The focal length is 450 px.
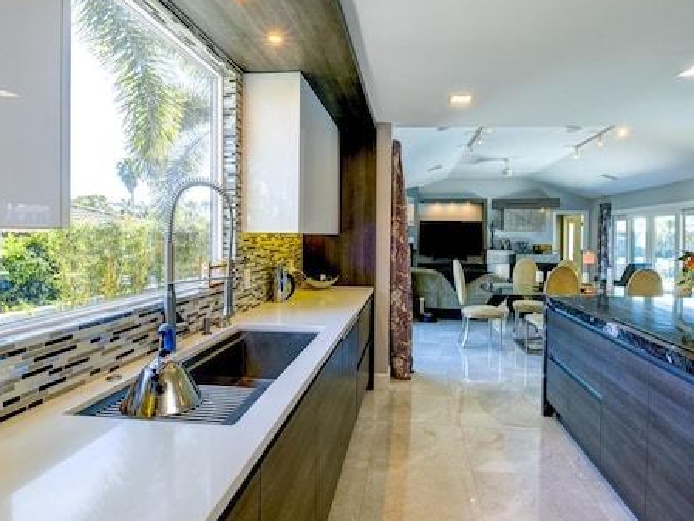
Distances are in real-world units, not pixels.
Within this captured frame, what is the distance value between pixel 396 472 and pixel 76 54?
2438 mm

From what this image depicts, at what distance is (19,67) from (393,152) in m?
3.56

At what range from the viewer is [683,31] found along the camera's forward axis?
219cm

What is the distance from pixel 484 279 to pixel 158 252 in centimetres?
595

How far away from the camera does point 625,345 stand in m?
2.15

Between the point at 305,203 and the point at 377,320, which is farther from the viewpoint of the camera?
the point at 377,320

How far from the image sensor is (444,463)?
8.81 feet

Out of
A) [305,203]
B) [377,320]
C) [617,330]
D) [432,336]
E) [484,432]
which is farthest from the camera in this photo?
[432,336]

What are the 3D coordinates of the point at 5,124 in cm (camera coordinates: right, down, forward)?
(-55, -22, 72)

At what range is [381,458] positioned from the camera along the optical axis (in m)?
2.72

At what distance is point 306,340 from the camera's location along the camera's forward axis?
2.11 m

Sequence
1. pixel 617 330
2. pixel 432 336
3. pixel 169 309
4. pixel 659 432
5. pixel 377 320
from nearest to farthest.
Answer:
pixel 169 309, pixel 659 432, pixel 617 330, pixel 377 320, pixel 432 336

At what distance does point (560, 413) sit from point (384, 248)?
71.8 inches

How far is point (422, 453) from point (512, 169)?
8.30 meters

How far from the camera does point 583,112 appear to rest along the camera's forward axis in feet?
12.1

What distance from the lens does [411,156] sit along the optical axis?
7122mm

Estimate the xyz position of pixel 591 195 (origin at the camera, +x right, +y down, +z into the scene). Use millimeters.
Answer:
(5895, -1582, 10795)

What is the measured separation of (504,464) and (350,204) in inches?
88.8

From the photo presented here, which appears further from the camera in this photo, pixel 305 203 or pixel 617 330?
pixel 305 203

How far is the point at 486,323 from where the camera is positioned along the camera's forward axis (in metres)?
7.10

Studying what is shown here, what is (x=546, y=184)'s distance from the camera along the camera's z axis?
37.0 ft

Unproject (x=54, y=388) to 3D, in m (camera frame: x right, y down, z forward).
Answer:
(-0.77, 0.34, 1.22)
